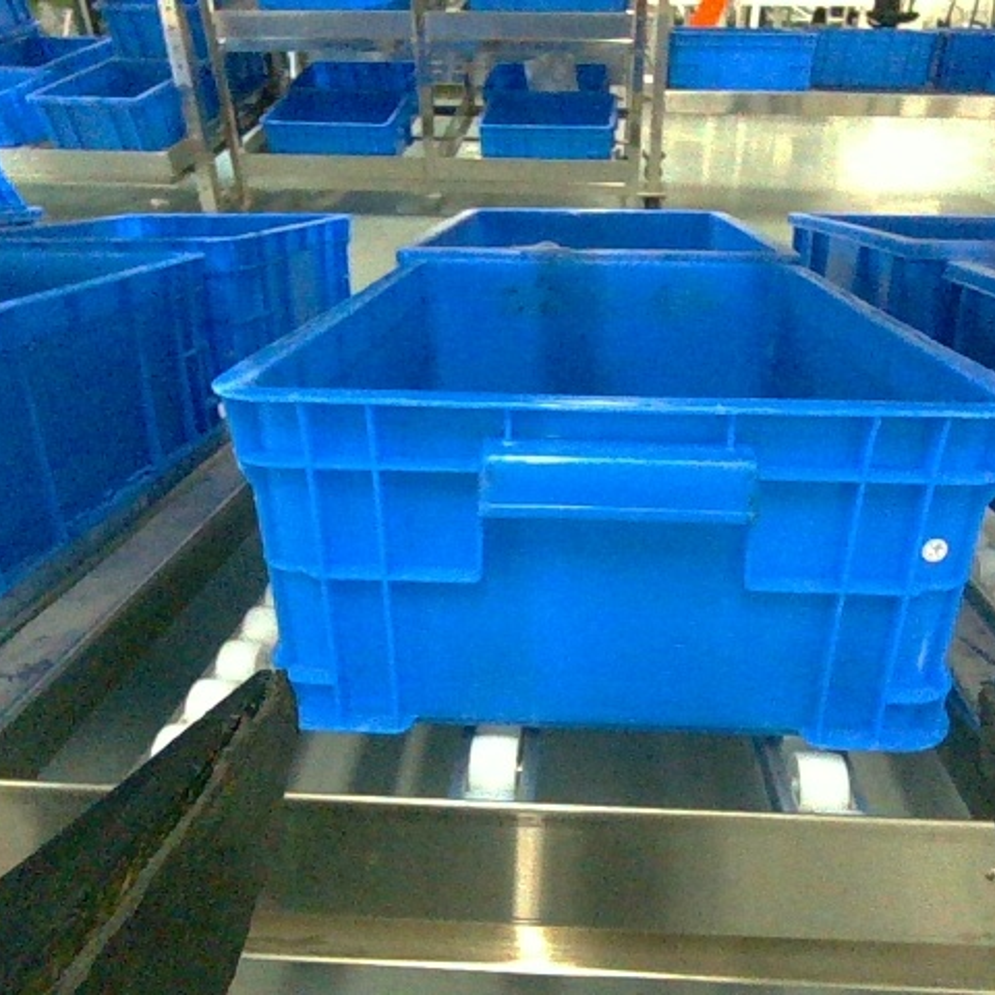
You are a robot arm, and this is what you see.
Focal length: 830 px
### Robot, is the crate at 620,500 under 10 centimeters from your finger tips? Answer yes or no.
no

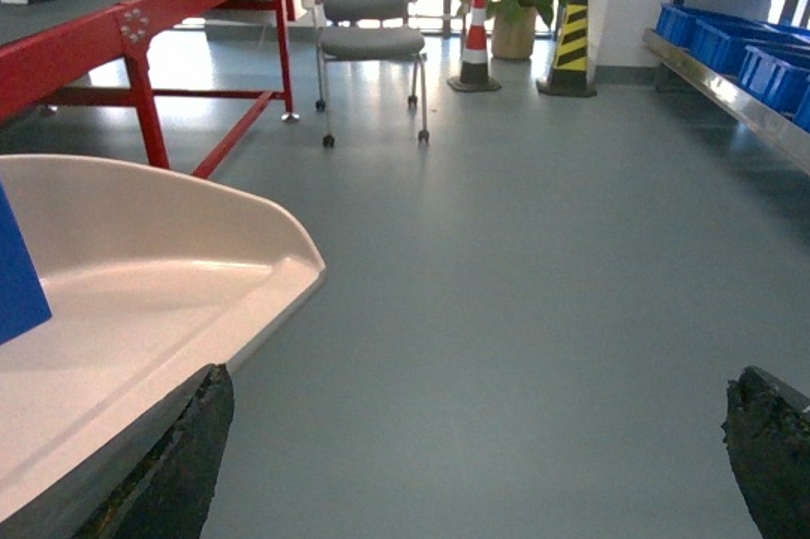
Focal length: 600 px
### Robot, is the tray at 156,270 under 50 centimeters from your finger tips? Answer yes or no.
yes

